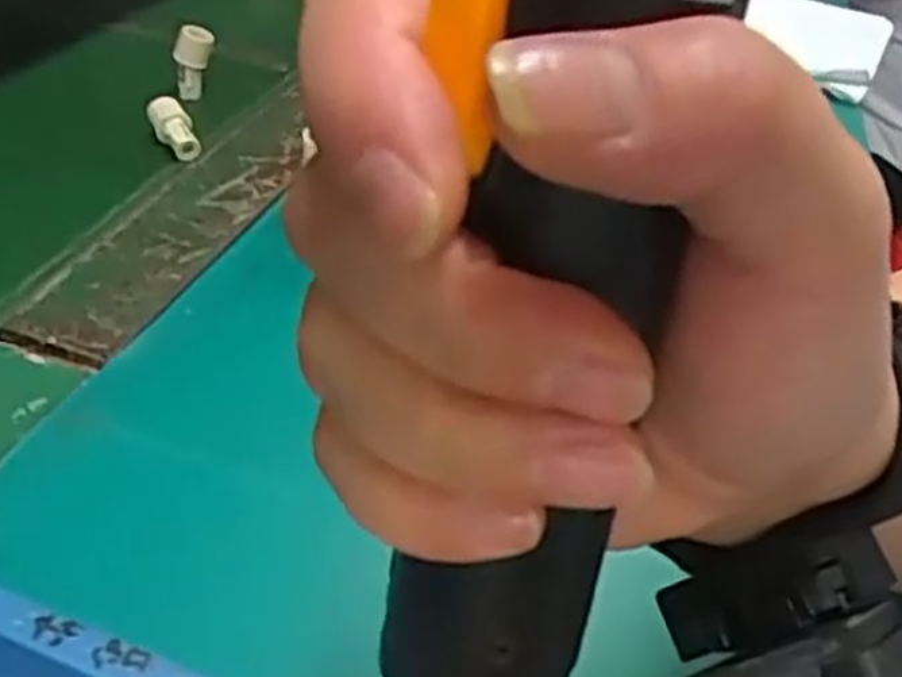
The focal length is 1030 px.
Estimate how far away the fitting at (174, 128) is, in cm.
56.4
